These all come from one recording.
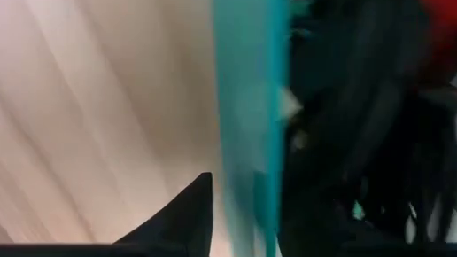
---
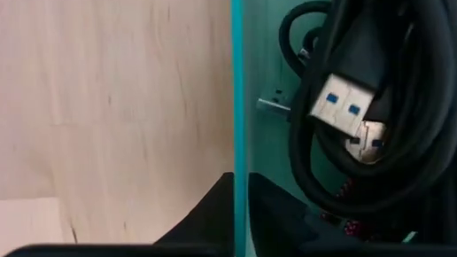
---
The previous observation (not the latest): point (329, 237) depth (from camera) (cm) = 6.2
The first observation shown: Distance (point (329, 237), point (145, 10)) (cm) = 10.1
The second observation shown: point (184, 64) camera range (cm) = 12.4
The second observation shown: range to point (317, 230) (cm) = 6.3
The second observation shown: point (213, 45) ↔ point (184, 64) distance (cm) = 1.5
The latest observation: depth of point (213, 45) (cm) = 12.3
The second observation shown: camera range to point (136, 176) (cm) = 12.9
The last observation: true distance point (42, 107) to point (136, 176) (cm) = 5.2
